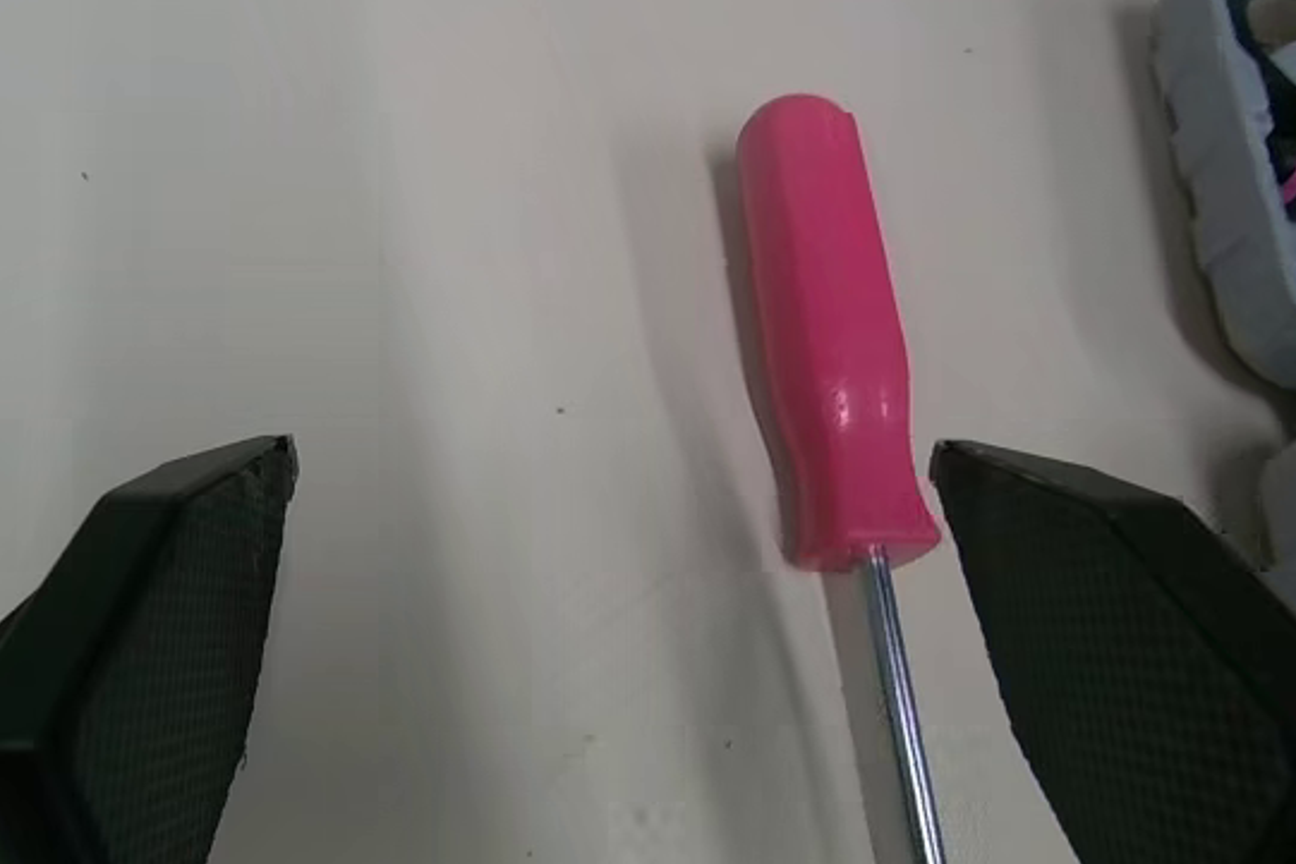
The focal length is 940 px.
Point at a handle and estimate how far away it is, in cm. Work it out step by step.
Location: (837, 367)
Endpoints: (765, 341), (897, 321)
Size in pixels = √((897 - 765)² + (341 - 321)²) = 134 px
Actual size ≈ 2.1 cm
Depth = focal length × actual size / size in pixels = 940 × 2.1 / 134 = 14.7 cm
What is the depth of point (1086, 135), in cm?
20.0
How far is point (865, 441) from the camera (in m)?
0.147
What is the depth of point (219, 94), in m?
0.166
